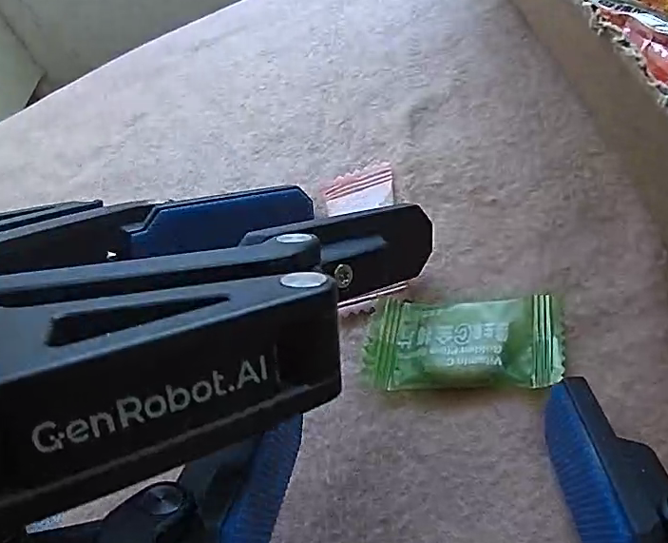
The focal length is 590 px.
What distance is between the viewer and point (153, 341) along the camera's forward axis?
67mm

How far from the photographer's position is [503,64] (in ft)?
0.615

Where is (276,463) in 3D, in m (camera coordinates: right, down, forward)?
(-0.011, 0.034, 0.099)

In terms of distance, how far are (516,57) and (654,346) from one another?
116mm

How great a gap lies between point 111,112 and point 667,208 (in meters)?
0.270

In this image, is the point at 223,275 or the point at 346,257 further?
the point at 346,257

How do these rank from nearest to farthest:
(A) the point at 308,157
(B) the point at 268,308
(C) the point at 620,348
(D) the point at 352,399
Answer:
(B) the point at 268,308
(C) the point at 620,348
(D) the point at 352,399
(A) the point at 308,157

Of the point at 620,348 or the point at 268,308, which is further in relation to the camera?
the point at 620,348

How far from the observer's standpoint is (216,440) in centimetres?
7.5

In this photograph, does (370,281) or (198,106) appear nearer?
(370,281)

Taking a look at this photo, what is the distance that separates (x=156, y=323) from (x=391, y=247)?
79mm

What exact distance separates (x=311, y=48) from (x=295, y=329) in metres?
0.193

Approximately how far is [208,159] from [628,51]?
0.175m

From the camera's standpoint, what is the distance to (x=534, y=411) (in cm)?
12.1

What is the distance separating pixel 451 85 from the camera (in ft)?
0.627

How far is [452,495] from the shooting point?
118 millimetres

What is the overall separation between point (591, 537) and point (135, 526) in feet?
0.230

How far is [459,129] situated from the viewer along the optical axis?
177 mm

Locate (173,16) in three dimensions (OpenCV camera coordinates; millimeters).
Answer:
(-221, -329, 703)

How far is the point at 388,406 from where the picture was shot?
13.8 centimetres

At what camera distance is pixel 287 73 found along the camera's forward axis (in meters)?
0.238

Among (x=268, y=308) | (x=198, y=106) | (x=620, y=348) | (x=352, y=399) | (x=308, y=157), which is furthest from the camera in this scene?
(x=198, y=106)

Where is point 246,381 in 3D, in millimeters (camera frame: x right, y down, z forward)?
(-12, 14, 76)
